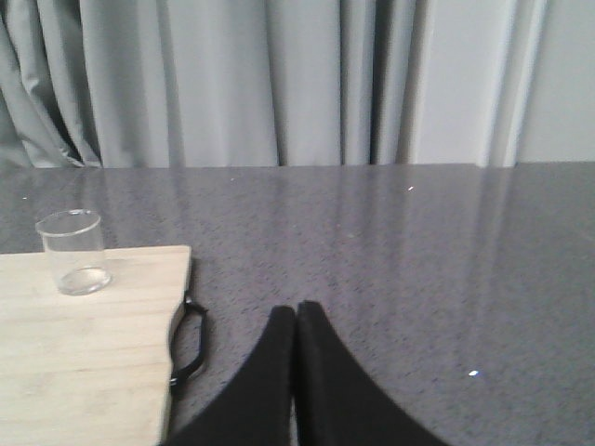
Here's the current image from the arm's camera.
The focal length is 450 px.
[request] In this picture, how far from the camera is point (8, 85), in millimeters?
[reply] 687 mm
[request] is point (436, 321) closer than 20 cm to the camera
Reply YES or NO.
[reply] NO
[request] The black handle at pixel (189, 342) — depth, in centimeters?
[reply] 36 cm
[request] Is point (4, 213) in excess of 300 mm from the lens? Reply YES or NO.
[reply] YES
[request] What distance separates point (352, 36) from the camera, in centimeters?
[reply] 72 cm
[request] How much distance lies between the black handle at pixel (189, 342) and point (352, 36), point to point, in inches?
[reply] 22 in
